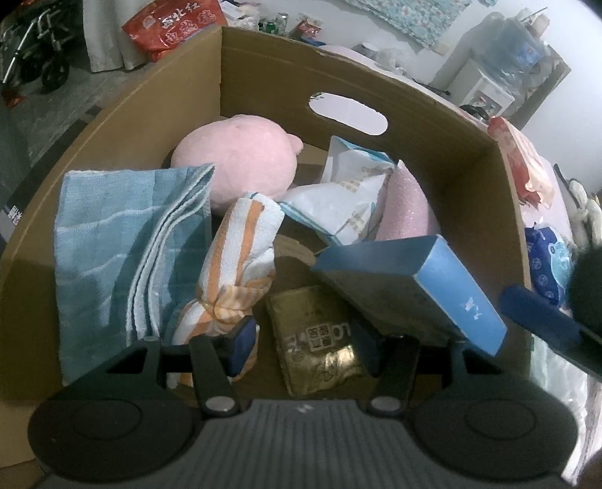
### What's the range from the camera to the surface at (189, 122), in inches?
I'd estimate 8.5 inches.

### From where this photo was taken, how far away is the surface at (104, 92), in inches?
That's 32.1 inches.

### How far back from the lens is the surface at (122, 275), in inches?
It's about 5.9 inches away.

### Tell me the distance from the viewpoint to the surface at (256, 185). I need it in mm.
Roughly 181 millimeters from the viewpoint.

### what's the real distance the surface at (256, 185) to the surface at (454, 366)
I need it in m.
Best guess: 0.156 meters.

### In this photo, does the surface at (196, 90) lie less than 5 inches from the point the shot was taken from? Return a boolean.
false

